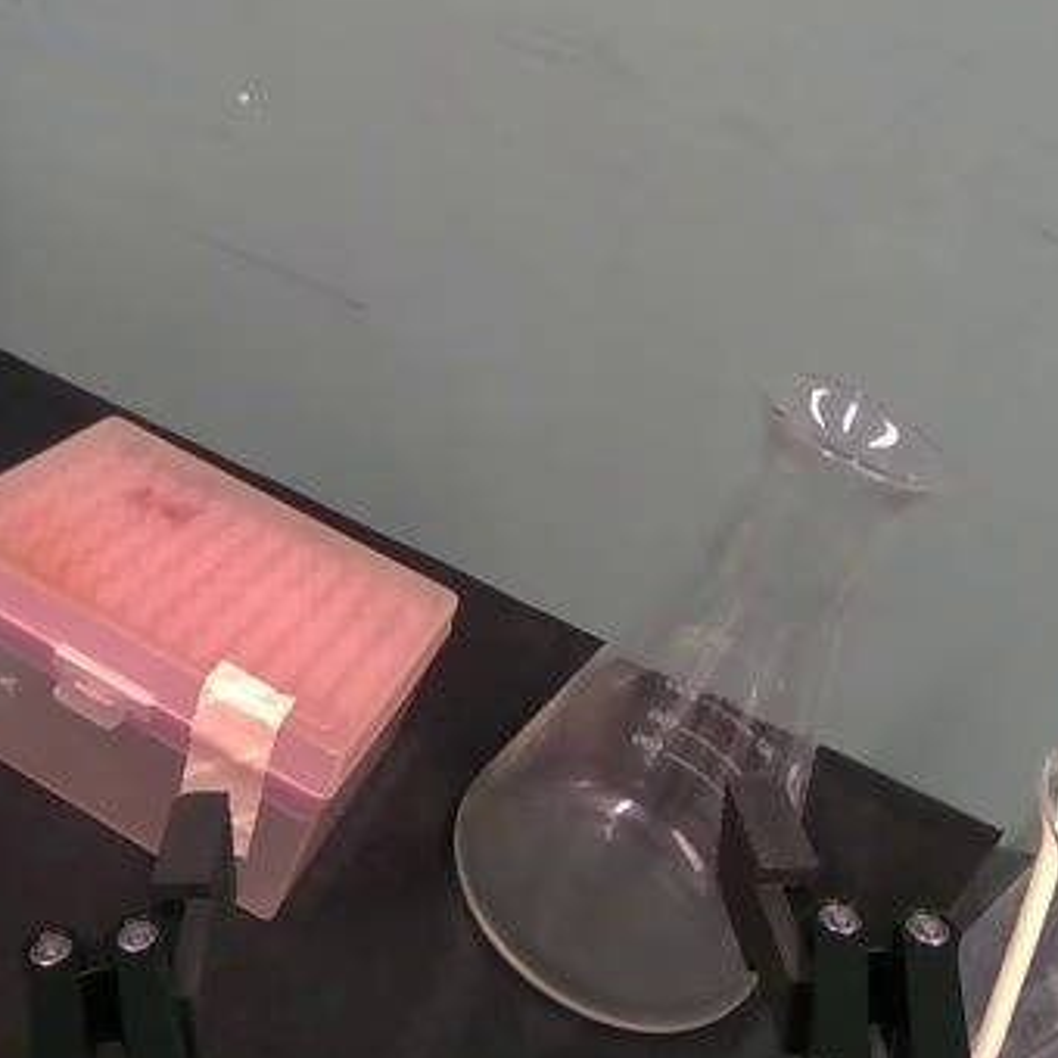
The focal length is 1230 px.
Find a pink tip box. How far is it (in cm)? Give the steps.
Pixel: (116, 567)
Edge pixels: (58, 792), (245, 483)
Size in the image = √((245 − 58)² + (792 − 483)²) = 361 px
True size ≈ 9.4 cm
Depth = focal length × true size / size in the image = 1230 × 9.4 / 361 = 32.0 cm
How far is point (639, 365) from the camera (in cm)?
66.8
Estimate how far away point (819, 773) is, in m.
0.401
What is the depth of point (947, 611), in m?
0.654
